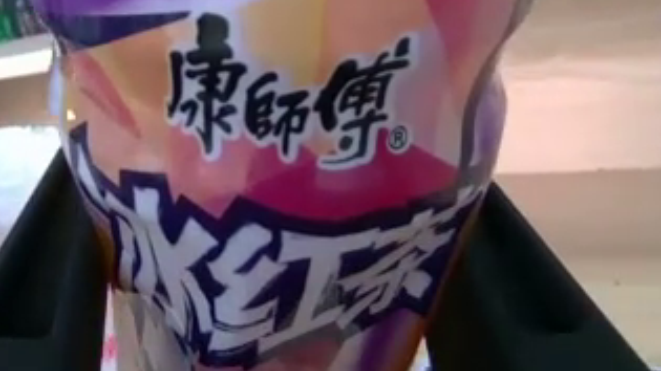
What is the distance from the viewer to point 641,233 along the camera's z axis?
18.83 inches

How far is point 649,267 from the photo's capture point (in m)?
0.444

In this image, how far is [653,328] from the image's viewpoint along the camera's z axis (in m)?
0.395

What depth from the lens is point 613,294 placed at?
0.426 metres

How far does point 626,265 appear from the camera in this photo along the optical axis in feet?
1.474

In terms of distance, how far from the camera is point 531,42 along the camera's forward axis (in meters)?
0.542

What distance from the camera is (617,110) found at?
546mm

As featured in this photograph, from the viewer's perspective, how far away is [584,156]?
0.567 metres

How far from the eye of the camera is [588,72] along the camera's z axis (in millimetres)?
539
